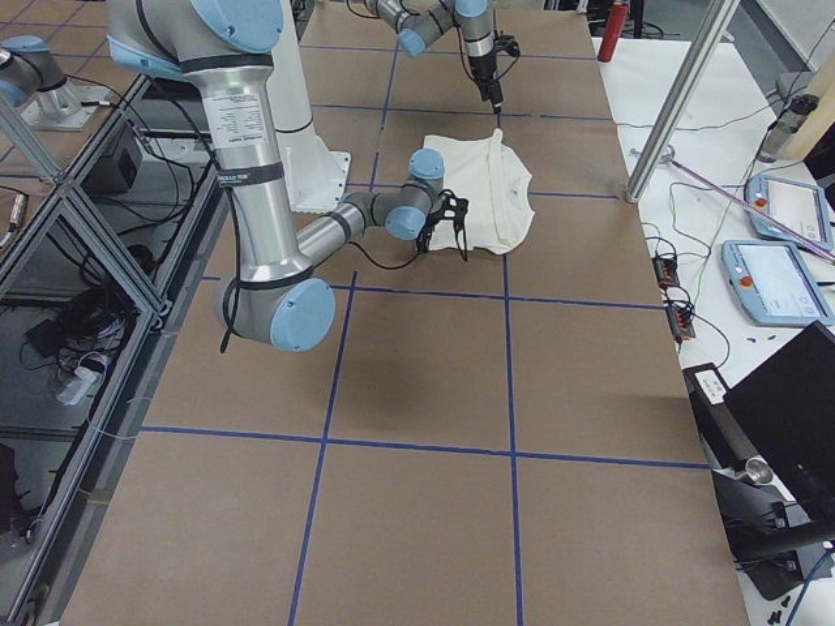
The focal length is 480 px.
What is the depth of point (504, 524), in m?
0.925
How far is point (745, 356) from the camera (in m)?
1.254
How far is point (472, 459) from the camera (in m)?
0.998
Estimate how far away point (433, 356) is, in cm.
113.2
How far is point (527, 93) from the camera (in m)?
1.775
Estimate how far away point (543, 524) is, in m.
0.928
